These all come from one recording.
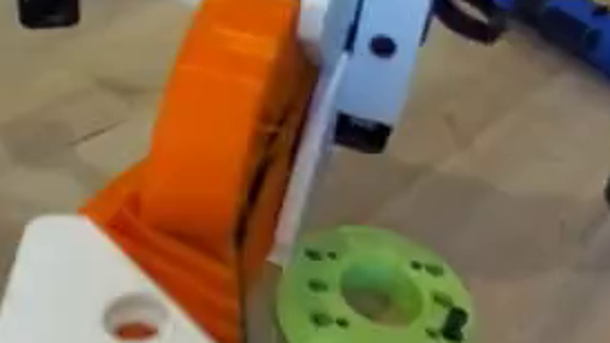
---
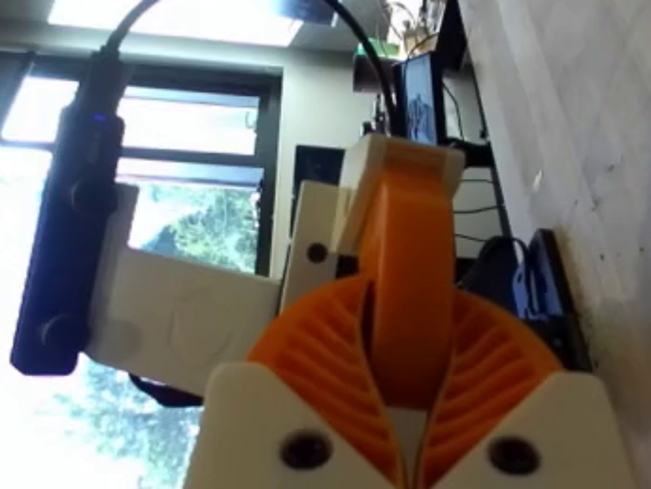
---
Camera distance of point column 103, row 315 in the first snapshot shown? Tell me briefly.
About 8.4 cm from the camera.
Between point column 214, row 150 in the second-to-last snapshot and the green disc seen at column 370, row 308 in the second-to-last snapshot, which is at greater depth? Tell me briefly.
Farther: the green disc seen at column 370, row 308 in the second-to-last snapshot
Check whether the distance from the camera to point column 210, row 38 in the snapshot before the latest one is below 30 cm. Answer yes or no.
yes
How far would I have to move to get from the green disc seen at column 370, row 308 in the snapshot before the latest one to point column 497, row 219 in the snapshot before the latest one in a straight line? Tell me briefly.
Roughly 11.6 cm in a straight line.
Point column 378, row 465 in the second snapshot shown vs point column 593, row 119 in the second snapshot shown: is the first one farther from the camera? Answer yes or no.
no
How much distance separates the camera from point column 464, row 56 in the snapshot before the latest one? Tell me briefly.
I'd say 58.3 cm.
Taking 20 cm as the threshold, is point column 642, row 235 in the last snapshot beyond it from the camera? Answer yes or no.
yes
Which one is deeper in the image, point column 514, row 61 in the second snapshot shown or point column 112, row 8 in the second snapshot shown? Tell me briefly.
Point column 112, row 8 in the second snapshot shown is the more distant one.
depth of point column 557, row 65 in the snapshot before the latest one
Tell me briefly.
60.2 cm, roughly.
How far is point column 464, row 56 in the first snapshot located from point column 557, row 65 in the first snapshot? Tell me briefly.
roughly 7.3 cm
